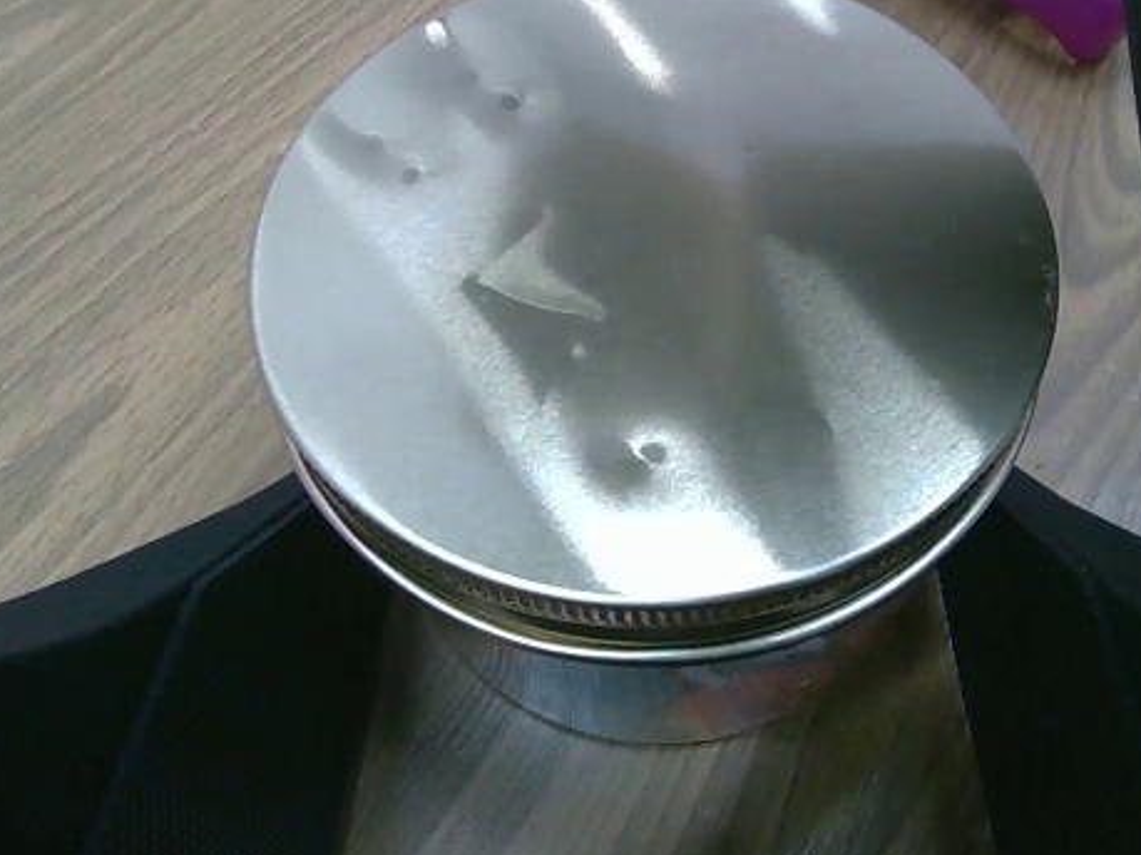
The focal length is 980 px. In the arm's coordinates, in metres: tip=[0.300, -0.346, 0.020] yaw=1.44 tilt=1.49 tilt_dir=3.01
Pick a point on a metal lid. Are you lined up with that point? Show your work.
Metal lid: pixel (655, 264)
Where the gripper would land if it went straight down: (665, 447)
Gap right in the image ≈ -0.003 m
Gap up in the image ≈ -0.010 m (measured in the arm's xy plane; from this camera angle, the point appears above the landing spot)
Image right, in the arm's axes = (cos(yaw), sin(yaw)) = (cos(1.44), sin(1.44)) = (0.130, 0.991)
Image up, in the arm's axes = (-sin(yaw), cos(yaw)) = (-0.991, 0.130)
Move = gap right × image right + gap up × image up = -0.003 × (0.130, 0.991) + (-0.010) × (-0.991, 0.130) = (0.010, -0.004) m
New position = tip + move = (0.300, -0.346) + (0.010, -0.004) = (0.310, -0.350) m
Length of the move = √(0.010² + (-0.004)²) = 0.011 m
Lined up (within 0.02 m)? 0.011 < 0.02, so yes
